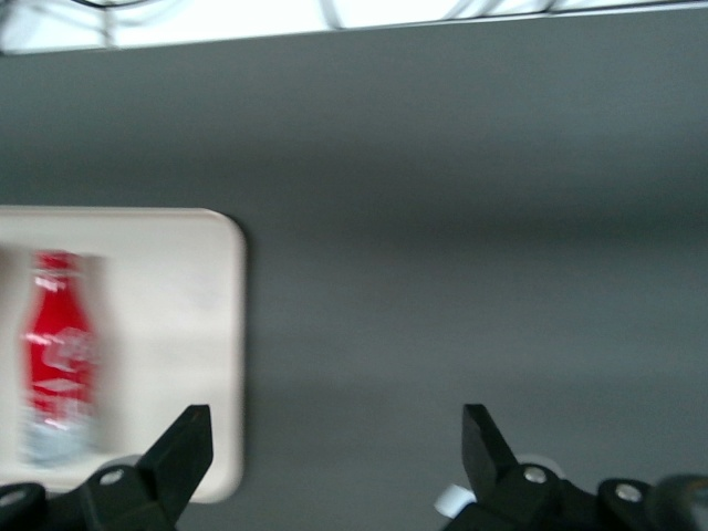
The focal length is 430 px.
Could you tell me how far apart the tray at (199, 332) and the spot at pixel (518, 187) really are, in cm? It comes to 32.3 centimetres.
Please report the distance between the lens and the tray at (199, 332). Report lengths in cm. The camera is 40.0 centimetres from the tray at (199, 332).
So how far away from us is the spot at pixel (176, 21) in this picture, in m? I'd say 0.408 metres.
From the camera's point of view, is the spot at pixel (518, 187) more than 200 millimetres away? Yes.
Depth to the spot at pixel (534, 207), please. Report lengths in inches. It's about 15.1 inches away.
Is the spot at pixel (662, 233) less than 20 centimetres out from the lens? No.
